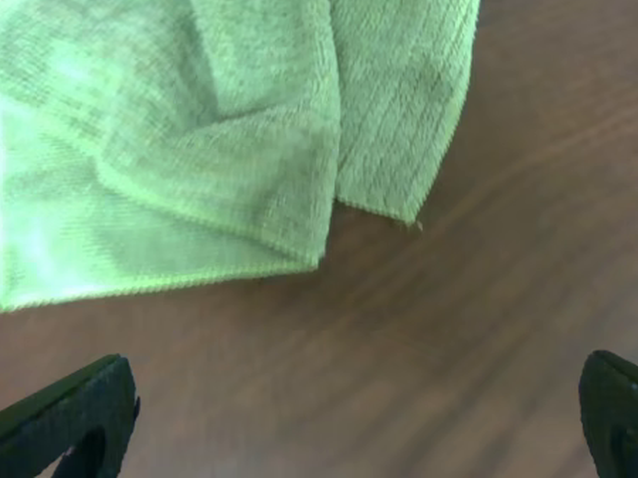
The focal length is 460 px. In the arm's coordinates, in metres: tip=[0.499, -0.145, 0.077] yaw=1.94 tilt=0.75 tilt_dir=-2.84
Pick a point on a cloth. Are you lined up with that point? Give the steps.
Cloth: pixel (214, 97)
Going straight down, the gripper lands at: (337, 383)
Gap right in the picture ≈ -0.052 m
Gap up in the picture ≈ 0.110 m
Picture right, in the arm's axes = (cos(yaw), sin(yaw)) = (cos(1.94), sin(1.94)) = (-0.361, 0.933)
Picture up, in the arm's axes = (-sin(yaw), cos(yaw)) = (-0.933, -0.361)
Move = gap right × picture right + gap up × picture up = -0.052 × (-0.361, 0.933) + 0.110 × (-0.933, -0.361) = (-0.084, -0.088) m
New position = tip + move = (0.499, -0.145) + (-0.084, -0.088) = (0.415, -0.233) m
Distance to move = √((-0.084)² + (-0.088)²) = 0.122 m
Lined up (within 0.02 m)? 0.122 ≥ 0.02, so no
